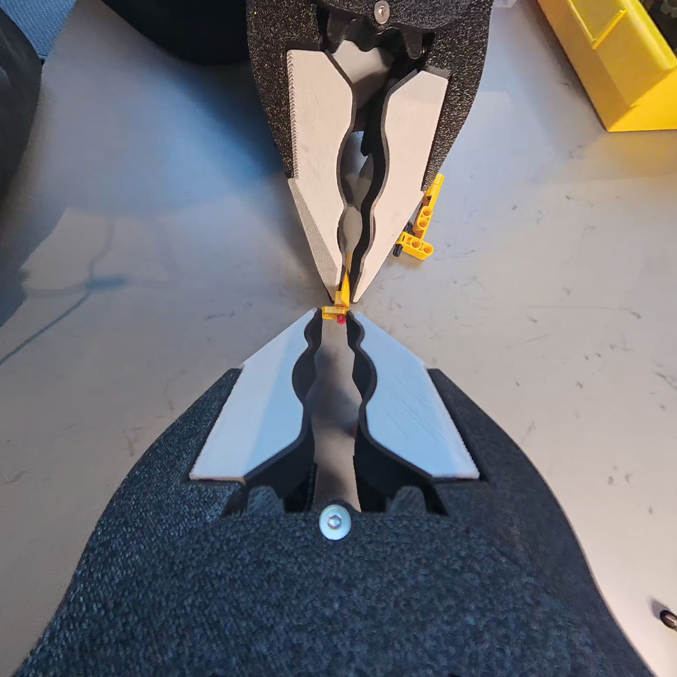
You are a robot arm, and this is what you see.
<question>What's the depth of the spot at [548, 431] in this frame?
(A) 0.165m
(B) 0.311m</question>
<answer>A</answer>
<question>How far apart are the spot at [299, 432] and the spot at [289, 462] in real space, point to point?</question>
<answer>0.007m.</answer>
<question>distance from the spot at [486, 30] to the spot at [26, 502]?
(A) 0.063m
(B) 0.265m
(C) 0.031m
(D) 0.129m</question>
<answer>B</answer>
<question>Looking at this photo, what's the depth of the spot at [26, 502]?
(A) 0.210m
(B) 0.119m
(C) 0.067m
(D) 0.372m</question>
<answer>B</answer>
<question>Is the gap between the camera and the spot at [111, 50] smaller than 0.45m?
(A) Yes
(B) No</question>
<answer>A</answer>
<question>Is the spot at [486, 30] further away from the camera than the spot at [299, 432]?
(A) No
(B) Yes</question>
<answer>B</answer>
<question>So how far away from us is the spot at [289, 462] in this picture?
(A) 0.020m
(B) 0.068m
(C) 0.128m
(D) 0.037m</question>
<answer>B</answer>
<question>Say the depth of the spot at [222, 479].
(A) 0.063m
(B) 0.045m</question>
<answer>A</answer>
